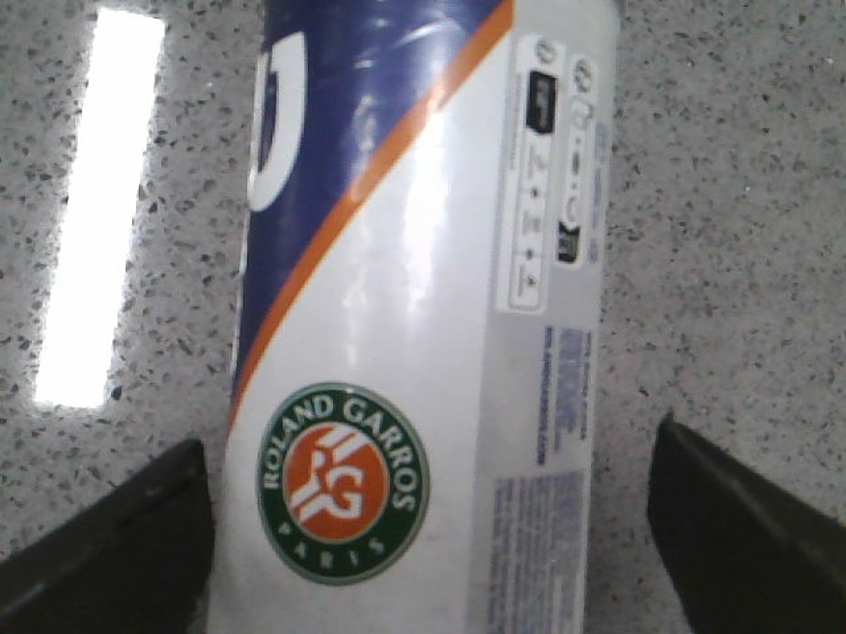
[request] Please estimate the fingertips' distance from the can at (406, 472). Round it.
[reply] 4 cm
